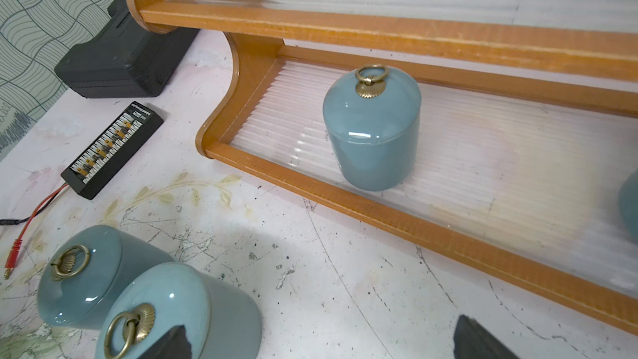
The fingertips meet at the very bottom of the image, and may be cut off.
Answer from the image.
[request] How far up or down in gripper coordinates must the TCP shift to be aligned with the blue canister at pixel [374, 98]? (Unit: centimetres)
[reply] Move the gripper 4.9 centimetres up.
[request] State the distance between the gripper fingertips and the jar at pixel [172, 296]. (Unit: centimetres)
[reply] I estimate 12.8 centimetres.
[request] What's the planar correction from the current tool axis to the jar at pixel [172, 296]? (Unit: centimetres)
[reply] You'd move 9.6 centimetres left and 5.4 centimetres down.
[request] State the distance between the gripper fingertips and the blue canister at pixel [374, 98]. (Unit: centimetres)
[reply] I estimate 15.2 centimetres.
